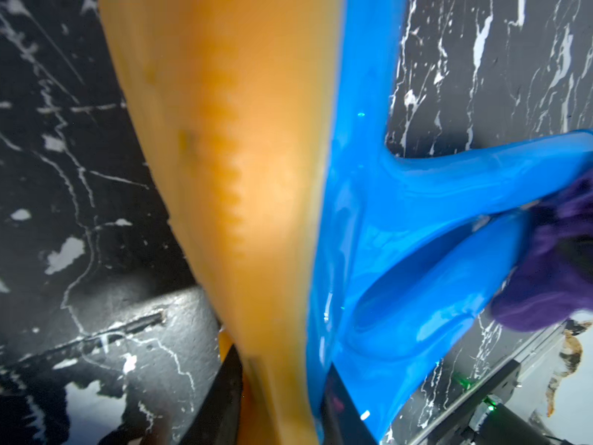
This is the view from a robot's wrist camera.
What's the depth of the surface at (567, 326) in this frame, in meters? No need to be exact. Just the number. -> 0.50
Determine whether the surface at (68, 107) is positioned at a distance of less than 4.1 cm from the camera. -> Nope.
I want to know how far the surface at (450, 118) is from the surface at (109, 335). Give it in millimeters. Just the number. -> 218
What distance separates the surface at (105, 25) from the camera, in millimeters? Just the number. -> 72
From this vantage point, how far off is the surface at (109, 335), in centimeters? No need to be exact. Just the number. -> 10
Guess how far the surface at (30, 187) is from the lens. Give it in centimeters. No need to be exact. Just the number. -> 7
